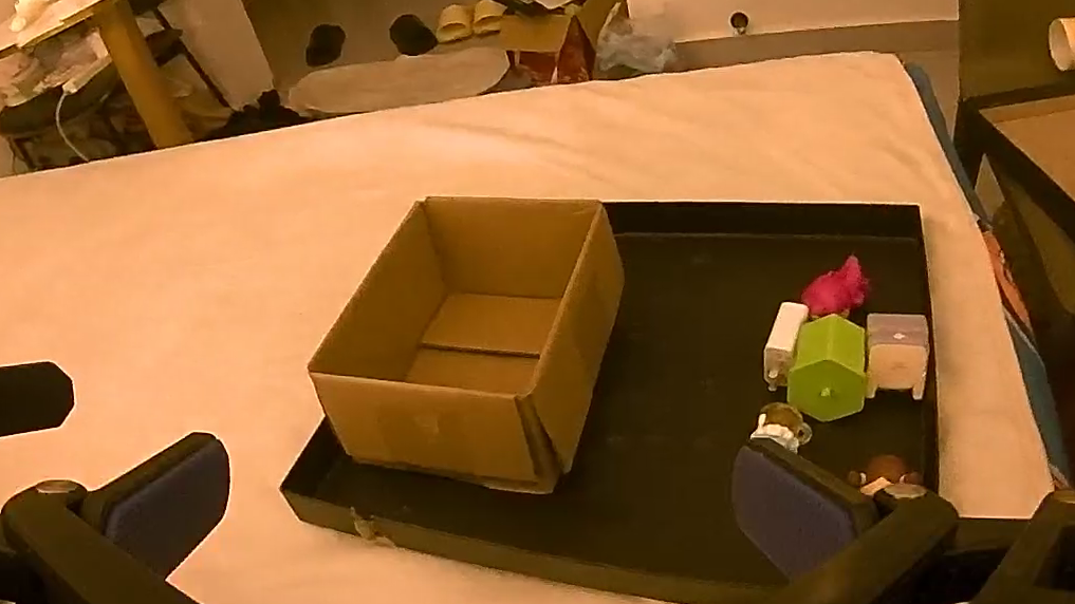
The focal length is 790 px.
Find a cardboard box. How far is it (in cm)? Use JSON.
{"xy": [464, 354], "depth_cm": 62.2}
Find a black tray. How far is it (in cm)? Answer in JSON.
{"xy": [641, 515], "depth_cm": 47.6}
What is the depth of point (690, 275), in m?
0.639
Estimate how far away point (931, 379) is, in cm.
45.3
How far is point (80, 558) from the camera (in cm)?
6.9
